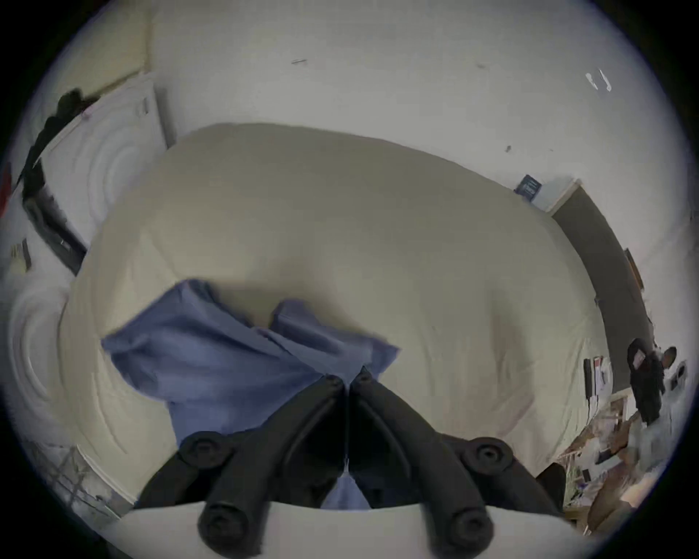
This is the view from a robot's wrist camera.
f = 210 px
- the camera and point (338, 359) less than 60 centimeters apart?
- Yes.
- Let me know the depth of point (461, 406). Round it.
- 26 centimeters.
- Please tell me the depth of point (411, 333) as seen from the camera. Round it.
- 31 centimeters.
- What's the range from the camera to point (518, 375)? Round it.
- 30 centimeters.
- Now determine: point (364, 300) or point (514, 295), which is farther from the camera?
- Point (514, 295).
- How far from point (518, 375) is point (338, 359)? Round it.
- 38 centimeters.
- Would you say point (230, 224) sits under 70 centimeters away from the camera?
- Yes.
